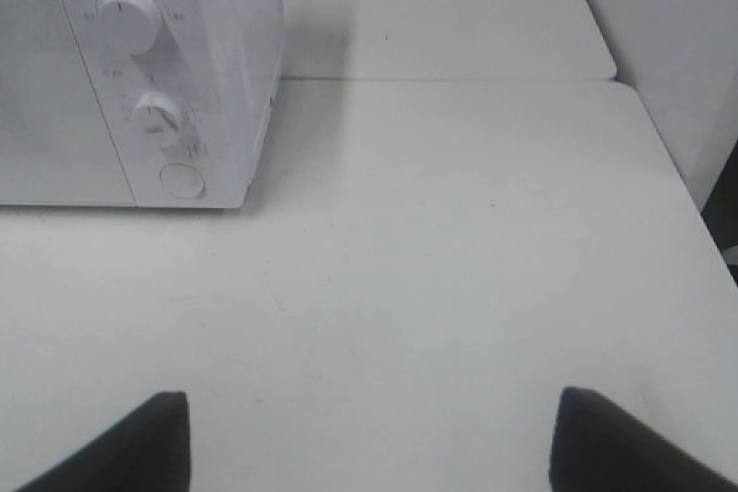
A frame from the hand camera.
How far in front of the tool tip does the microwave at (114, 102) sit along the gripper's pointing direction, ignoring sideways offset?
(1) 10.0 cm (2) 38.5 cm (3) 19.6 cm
2
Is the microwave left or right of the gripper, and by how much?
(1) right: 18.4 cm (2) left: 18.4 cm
2
